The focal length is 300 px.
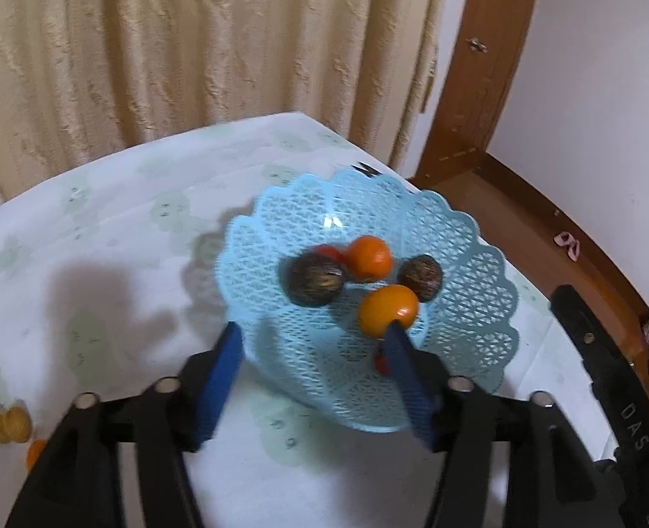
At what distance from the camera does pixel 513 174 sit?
1.92m

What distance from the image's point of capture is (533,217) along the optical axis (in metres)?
1.87

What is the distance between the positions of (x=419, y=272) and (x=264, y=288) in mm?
120

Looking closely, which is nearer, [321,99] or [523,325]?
[523,325]

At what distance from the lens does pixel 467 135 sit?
164.9cm

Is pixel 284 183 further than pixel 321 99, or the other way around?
pixel 321 99

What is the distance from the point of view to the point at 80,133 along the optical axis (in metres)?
0.34

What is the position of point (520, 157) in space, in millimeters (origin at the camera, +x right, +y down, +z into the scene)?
(1524, -794, 1814)

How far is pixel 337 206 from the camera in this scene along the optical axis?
26.3cm

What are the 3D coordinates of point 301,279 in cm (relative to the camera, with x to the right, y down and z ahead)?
(-1.6, 1.0, 20.4)

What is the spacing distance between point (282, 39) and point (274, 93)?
14.7 cm

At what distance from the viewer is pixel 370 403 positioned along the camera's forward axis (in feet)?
0.51

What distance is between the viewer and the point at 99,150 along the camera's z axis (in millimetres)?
467

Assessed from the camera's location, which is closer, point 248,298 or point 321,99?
point 248,298

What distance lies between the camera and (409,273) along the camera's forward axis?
0.23 m

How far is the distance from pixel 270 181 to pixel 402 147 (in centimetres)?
75.0

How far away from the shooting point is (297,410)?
0.569ft

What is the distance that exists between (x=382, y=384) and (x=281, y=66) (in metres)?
0.70

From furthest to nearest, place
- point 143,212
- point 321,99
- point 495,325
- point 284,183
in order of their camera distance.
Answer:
1. point 321,99
2. point 284,183
3. point 143,212
4. point 495,325

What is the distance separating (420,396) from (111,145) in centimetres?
70.7

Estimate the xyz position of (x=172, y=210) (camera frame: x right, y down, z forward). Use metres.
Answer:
(-0.156, -0.054, 0.274)

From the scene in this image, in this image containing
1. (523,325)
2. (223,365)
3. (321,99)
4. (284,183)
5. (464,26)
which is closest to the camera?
(223,365)

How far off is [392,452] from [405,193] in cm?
21.3
